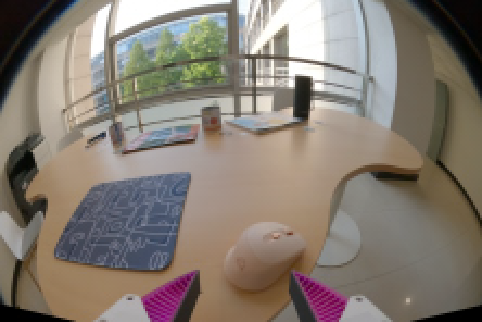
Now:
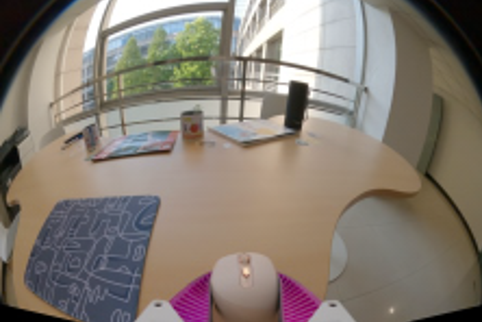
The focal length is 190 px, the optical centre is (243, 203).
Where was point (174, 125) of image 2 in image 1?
[192, 121]
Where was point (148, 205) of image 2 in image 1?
[181, 179]
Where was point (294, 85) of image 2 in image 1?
[298, 79]
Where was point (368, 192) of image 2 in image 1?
[367, 167]
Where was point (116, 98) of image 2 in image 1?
[130, 101]
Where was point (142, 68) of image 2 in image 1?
[152, 71]
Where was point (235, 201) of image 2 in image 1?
[252, 173]
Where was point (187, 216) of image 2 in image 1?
[214, 184]
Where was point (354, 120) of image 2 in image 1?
[363, 109]
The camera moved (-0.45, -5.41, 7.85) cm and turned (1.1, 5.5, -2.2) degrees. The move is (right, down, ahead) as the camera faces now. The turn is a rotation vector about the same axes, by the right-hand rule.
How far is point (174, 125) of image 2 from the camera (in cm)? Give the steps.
Same point in image 1: (192, 121)
Lens distortion: too large to triangulate
Depth by eye ≈ 181.6 cm
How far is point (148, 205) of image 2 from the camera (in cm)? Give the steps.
Same point in image 1: (181, 179)
Lens distortion: too large to triangulate
Depth by eye ≈ 30.3 cm
